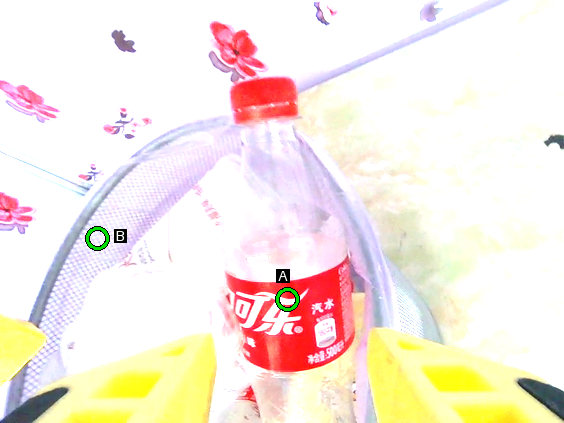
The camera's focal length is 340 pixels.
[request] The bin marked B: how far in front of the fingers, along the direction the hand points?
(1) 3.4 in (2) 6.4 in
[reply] (2) 6.4 in
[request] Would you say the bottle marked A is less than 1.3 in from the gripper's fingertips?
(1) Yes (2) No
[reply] (2) No
